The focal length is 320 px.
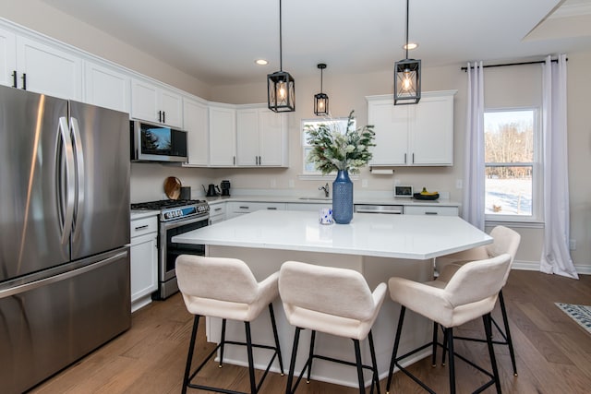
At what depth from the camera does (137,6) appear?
275 centimetres

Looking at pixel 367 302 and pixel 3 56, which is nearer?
pixel 367 302

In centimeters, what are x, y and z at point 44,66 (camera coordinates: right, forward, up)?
(-182, 232, 95)

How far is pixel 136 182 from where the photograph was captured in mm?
3559

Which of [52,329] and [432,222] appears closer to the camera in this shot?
[52,329]

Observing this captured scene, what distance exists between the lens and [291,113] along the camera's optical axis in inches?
190

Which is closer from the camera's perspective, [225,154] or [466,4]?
[466,4]

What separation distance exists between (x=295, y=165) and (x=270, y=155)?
0.43m

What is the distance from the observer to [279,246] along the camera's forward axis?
166 centimetres

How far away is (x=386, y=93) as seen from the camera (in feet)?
14.7

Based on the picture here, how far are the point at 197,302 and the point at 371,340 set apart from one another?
925mm

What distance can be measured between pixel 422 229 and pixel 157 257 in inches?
95.8

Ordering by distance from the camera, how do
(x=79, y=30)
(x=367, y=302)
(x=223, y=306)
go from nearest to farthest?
1. (x=367, y=302)
2. (x=223, y=306)
3. (x=79, y=30)

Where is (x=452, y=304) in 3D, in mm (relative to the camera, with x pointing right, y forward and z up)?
(697, 1425, -477)

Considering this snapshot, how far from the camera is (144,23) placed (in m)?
3.05

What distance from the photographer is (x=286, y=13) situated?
2.85 meters

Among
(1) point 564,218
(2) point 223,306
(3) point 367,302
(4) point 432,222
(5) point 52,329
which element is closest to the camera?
(3) point 367,302

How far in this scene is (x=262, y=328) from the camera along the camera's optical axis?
2.02 metres

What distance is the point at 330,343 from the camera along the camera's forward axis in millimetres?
1884

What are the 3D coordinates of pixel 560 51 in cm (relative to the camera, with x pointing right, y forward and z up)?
(313, 377, 172)

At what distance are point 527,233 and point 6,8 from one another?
578cm

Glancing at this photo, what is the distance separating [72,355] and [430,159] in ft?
13.3

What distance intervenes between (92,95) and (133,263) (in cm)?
148
